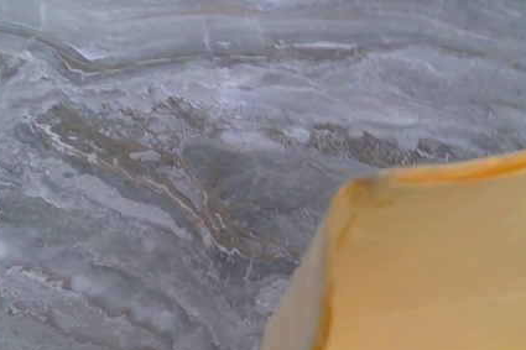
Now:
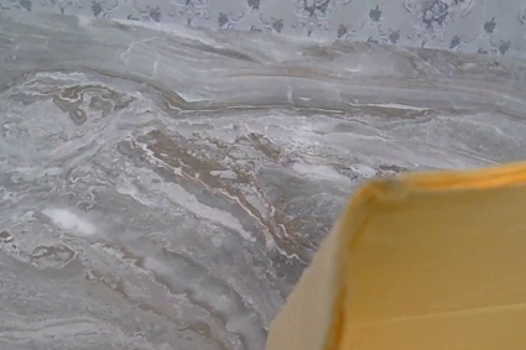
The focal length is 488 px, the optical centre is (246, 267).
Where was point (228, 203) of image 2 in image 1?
[155, 194]
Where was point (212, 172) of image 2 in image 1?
[131, 155]
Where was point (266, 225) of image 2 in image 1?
[201, 217]
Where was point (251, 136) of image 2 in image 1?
[170, 101]
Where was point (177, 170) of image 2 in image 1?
[91, 156]
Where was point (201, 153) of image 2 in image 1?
[115, 131]
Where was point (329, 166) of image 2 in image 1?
[260, 132]
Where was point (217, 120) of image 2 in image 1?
[128, 83]
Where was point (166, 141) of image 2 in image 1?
[72, 119]
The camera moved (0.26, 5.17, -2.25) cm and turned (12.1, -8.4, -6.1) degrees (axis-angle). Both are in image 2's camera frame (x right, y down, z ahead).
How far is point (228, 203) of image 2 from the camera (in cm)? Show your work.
Match in image 1: (155, 194)
Lens distortion: small
Without the rotation = (155, 194) rotated by (-12.1, 8.4, 6.1) degrees = (231, 293)
Disparity in y = 293 - 203 = 90 px
Pixels from centre = 293 - 267 = 26 px
Depth = (focal length * move down - pixels from centre * move ahead) / disparity = (488 * 5.17 - 26 * (-2.25)) / 90 = (2522.96 - (-58.5)) / 90 = 2581.46 / 90 = 28.7 cm
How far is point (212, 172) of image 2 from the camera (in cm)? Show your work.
Match in image 1: (131, 155)
Lens distortion: small
Without the rotation = (131, 155) rotated by (-12.1, 8.4, 6.1) degrees = (213, 254)
Disparity in y = 254 - 172 = 82 px
Pixels from centre = 254 - 267 = -13 px
Depth = (focal length * move down - pixels from centre * move ahead) / disparity = (488 * 5.17 - (-13) * (-2.25)) / 82 = (2522.96 - 29.25) / 82 = 2493.71 / 82 = 30.4 cm
